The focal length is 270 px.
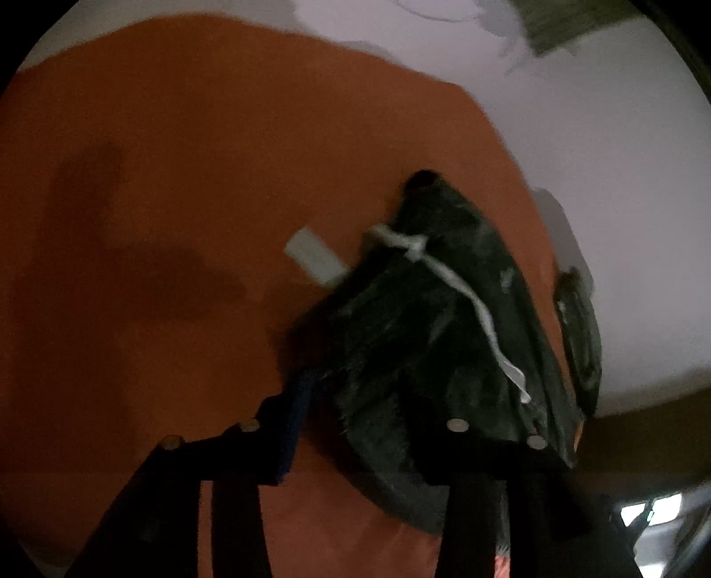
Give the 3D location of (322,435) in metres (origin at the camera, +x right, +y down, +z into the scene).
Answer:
(-0.027, 0.117, 0.218)

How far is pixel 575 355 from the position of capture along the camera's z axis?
670 mm

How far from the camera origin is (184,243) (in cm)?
20.2

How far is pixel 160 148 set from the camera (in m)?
0.196

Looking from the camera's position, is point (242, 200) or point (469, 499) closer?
point (469, 499)

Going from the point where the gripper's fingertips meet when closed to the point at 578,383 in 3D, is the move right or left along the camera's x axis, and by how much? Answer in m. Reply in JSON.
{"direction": "right", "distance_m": 0.764}

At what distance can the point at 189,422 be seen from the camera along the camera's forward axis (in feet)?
0.552

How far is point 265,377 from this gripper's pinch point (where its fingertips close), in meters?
0.112

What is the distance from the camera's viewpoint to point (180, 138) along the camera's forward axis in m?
0.211

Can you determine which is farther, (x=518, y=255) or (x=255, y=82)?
(x=518, y=255)

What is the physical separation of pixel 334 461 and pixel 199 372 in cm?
13.9

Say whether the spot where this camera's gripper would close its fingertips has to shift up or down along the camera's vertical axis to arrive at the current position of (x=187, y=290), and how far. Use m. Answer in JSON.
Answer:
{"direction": "up", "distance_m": 0.044}

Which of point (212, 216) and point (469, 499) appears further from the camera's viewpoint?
point (212, 216)

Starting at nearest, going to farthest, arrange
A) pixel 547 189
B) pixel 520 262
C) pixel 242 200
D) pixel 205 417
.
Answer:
1. pixel 205 417
2. pixel 242 200
3. pixel 520 262
4. pixel 547 189

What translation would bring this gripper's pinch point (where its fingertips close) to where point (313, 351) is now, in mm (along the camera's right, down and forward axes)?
(-35, 10, 113)

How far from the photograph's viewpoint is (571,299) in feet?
2.369

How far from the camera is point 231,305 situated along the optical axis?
214 mm

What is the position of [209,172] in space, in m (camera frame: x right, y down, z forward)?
(-0.144, -0.129, 0.225)

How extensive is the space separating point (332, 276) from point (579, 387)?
0.942m

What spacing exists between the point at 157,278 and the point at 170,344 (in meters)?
0.055

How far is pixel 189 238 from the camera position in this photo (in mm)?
205

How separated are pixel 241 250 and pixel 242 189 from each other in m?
0.069

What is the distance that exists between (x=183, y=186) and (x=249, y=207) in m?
0.072

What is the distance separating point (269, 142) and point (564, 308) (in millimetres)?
931

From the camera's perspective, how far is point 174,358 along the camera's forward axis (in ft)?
0.576

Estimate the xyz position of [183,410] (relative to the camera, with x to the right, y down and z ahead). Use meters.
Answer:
(-0.129, 0.083, 0.169)

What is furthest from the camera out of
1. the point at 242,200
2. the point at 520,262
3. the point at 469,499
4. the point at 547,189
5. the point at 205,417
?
the point at 547,189
